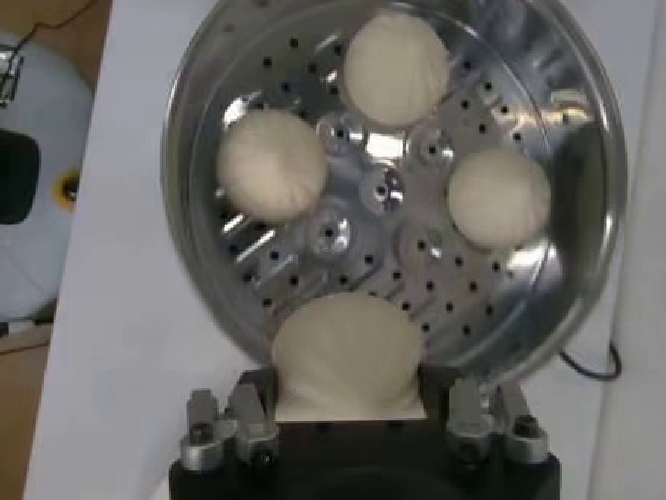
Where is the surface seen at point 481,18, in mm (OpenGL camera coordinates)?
(106, 164, -359)

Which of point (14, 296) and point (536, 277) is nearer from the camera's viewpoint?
point (536, 277)

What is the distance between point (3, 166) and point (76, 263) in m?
0.572

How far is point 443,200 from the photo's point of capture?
387 millimetres

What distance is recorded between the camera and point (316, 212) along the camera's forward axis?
0.370m

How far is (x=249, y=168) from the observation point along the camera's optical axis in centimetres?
32.5

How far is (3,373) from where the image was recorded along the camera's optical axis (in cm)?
116.3

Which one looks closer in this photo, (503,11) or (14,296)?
(503,11)

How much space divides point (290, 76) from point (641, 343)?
481mm

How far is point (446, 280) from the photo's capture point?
0.384 metres

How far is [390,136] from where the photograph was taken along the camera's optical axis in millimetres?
379

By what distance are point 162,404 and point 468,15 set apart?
17.33 inches

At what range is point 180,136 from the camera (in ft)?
0.984

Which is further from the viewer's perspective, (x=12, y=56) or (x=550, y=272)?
(x=12, y=56)

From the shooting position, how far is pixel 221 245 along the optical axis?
354 millimetres

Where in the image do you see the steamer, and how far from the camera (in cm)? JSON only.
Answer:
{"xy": [577, 150], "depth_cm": 36.2}

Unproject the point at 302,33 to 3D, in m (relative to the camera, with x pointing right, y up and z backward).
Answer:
(-0.022, 0.159, -0.372)

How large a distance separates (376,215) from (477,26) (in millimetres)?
155
